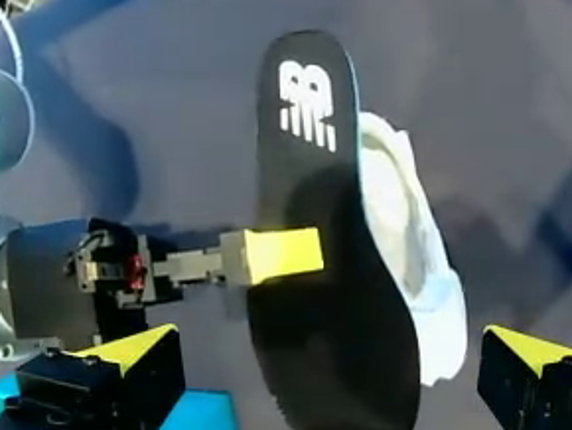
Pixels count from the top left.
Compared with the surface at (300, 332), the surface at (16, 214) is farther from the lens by thirty-nine centimetres.
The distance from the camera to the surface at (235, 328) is fifty centimetres.
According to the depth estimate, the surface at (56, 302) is nineteen centimetres from the camera.
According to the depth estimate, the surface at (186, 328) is fifty-two centimetres from the camera.
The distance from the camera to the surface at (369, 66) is forty-seven centimetres.
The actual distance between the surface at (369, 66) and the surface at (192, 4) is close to twenty-seven centimetres.
